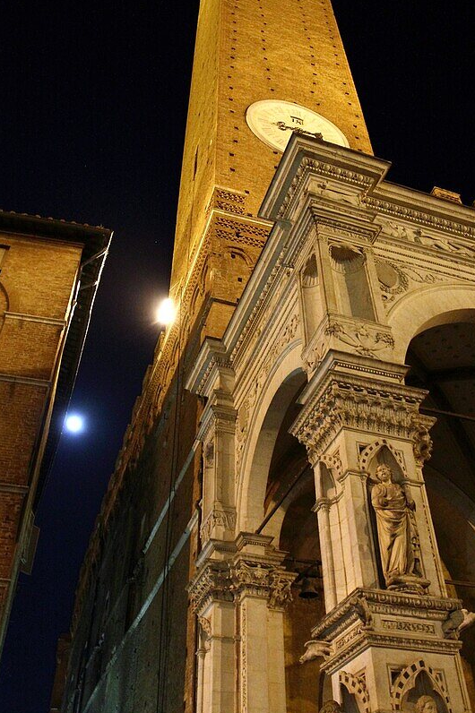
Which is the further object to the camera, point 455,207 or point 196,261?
point 196,261

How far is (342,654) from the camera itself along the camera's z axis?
6125 mm

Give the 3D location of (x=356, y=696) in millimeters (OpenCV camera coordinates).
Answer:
(948, 2706, 5868)

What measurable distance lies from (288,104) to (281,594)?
46.5 ft

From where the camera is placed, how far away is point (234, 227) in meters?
15.7

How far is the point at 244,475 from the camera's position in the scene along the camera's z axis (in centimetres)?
1008

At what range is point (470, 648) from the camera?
11.8 metres

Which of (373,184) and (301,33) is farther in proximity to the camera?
(301,33)

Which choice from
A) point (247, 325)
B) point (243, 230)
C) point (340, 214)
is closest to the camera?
point (340, 214)

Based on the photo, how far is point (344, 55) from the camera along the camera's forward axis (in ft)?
77.1

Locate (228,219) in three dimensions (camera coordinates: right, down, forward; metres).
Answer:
(-0.19, -3.05, 15.80)

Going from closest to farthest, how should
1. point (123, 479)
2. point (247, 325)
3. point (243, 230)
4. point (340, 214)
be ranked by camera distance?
point (340, 214) < point (247, 325) < point (243, 230) < point (123, 479)

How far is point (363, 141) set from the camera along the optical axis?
19.0 metres

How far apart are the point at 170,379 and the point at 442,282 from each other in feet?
29.1

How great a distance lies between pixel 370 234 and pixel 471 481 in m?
5.30

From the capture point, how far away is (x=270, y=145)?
1818 centimetres

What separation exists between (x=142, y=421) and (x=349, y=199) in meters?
12.8

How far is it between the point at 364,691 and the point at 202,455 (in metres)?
6.21

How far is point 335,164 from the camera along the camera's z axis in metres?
9.10

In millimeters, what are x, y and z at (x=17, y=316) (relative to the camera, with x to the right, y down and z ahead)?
(-4087, -746, 13268)

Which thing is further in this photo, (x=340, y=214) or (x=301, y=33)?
(x=301, y=33)

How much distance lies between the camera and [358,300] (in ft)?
27.0

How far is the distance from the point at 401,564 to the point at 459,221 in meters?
5.59
